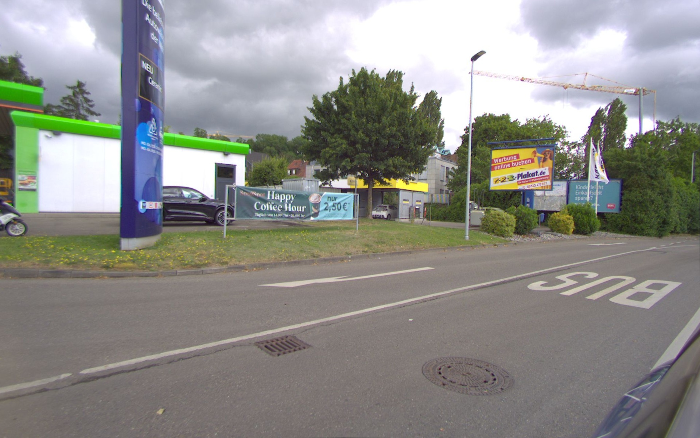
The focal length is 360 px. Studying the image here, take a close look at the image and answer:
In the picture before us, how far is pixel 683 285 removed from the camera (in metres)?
8.12

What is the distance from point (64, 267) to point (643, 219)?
36731 mm

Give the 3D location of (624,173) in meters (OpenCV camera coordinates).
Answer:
(23.13, -3.26, 30.00)

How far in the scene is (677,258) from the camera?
13360 mm

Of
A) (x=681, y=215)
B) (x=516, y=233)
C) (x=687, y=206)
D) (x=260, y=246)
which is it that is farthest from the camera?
(x=687, y=206)

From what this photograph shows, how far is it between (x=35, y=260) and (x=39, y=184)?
1184 centimetres

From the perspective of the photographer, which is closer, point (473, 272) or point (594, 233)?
point (473, 272)

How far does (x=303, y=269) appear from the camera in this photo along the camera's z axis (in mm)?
8793

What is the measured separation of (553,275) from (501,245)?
23.8 ft

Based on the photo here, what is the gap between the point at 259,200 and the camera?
38.0 feet

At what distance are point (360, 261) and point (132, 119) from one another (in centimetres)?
671

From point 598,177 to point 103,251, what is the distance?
3132cm

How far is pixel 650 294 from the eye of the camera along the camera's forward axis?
7219mm

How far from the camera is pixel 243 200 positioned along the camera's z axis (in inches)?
442

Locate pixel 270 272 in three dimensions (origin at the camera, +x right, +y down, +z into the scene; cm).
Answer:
(-169, 126, 822)

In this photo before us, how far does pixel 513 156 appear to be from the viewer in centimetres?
2313

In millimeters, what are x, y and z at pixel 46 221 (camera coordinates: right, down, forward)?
(-11840, 257, 14338)

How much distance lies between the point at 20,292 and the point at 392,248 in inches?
367

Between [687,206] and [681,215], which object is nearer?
[681,215]

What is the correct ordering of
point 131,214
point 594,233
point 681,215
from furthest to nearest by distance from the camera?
point 681,215, point 594,233, point 131,214

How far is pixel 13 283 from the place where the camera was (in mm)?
6147

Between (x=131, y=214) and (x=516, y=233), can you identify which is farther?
(x=516, y=233)

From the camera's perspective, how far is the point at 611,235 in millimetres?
25495
